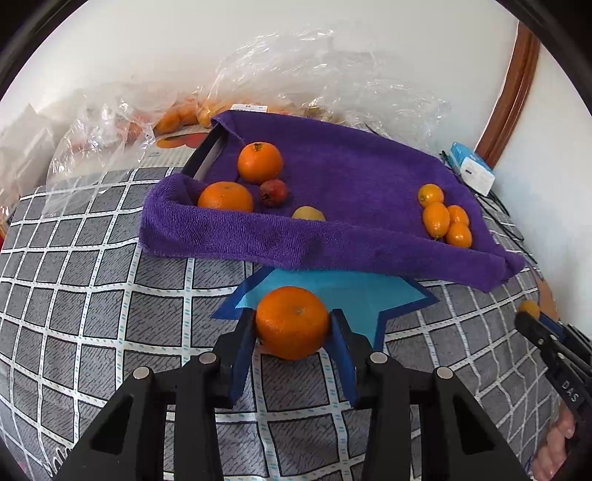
- Locate the purple towel and estimate the distance from the camera (cm).
= (333, 178), 23.4 cm
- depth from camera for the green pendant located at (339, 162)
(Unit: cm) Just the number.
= Not in view
- Can you tell how far the tangerine located at (292, 322) is from the camera (cm)? Just the number.
= 10.3
